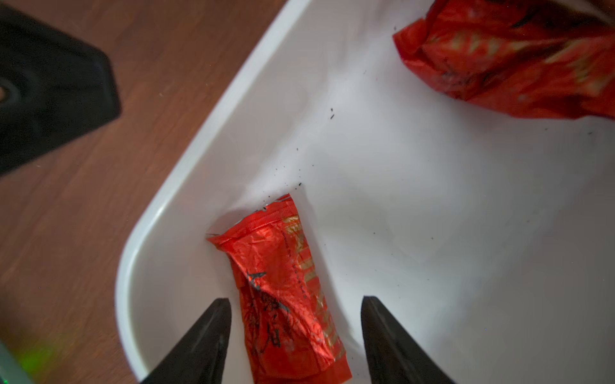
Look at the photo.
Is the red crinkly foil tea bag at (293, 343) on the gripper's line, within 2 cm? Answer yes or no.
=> no
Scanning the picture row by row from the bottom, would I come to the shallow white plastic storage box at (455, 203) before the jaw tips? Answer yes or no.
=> No.
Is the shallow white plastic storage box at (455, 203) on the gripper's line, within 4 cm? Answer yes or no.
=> no
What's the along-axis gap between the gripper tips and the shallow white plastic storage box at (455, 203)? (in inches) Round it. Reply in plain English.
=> The axial distance from the jaws to the shallow white plastic storage box at (455, 203) is 2 in.
